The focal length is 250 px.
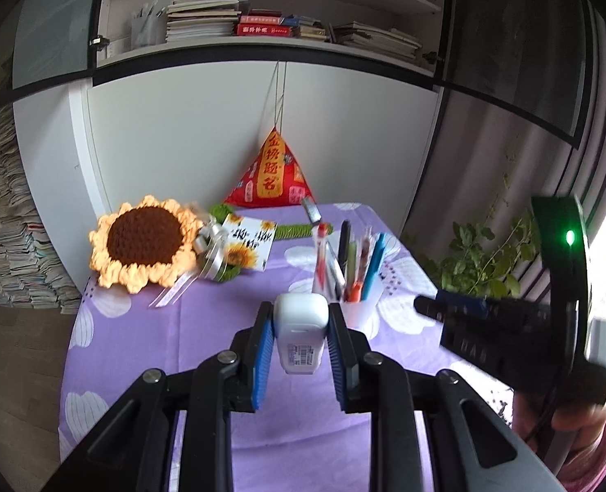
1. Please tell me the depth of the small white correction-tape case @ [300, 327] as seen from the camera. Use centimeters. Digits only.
10.7
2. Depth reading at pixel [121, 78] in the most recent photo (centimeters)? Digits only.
37.9
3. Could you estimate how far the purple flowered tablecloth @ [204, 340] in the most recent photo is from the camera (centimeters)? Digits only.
27.8
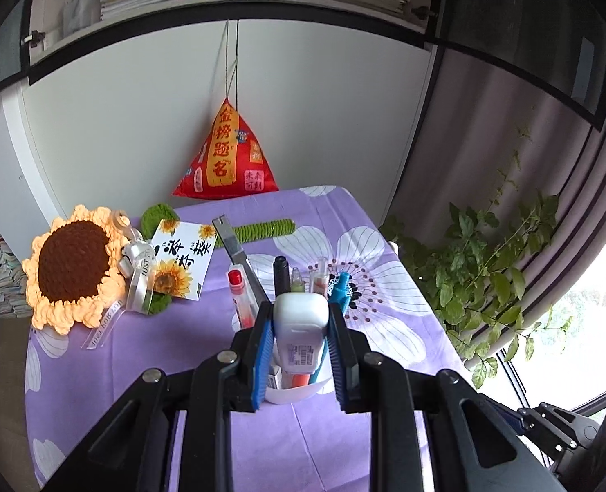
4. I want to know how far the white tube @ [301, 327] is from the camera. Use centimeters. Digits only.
10.6
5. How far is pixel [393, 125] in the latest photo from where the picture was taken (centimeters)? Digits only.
64.0
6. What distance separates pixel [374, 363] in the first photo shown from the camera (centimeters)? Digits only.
7.5
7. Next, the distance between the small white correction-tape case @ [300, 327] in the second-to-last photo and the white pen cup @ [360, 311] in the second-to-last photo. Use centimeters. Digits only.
15.3
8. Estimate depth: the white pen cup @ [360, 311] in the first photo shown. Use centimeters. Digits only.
24.5
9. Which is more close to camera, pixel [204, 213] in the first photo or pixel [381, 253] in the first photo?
pixel [381, 253] in the first photo
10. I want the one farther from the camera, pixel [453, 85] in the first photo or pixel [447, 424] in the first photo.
pixel [453, 85] in the first photo
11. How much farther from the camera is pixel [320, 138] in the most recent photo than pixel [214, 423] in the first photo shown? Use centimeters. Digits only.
55.1
